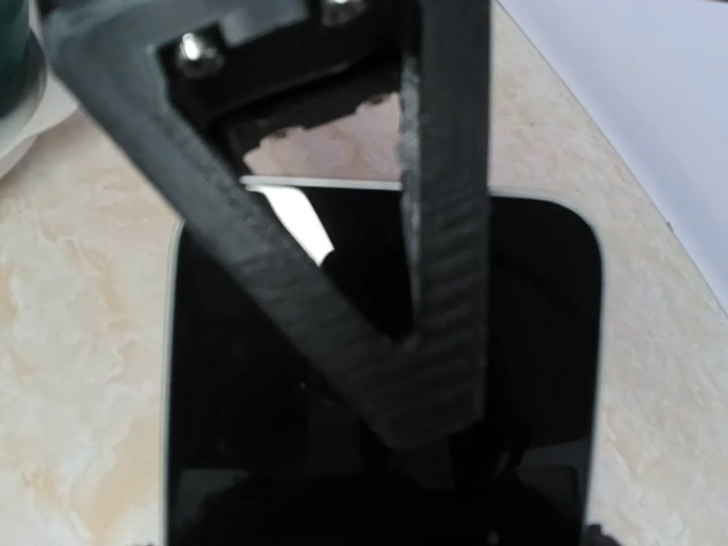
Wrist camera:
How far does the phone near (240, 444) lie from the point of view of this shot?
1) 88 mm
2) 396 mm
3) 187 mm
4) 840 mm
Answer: 1
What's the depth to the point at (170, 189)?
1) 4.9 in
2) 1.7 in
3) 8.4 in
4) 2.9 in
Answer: 4
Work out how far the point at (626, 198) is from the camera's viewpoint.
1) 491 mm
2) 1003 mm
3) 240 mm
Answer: 1
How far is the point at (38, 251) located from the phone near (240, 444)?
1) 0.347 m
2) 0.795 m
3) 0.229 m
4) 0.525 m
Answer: 3
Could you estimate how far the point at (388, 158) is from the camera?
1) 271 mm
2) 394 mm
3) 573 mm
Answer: 2
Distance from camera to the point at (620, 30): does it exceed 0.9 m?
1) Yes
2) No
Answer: 2
